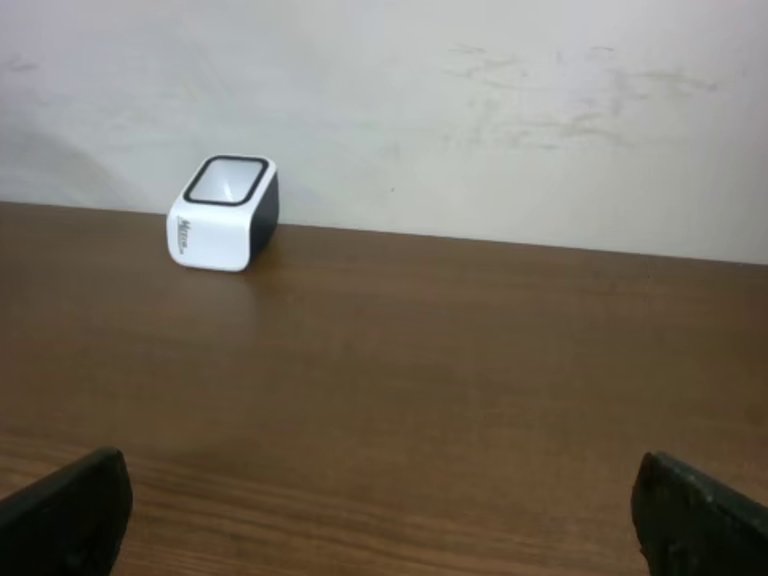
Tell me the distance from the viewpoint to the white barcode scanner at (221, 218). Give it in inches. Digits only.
20.2

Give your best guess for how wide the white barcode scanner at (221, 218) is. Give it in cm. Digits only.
11.5

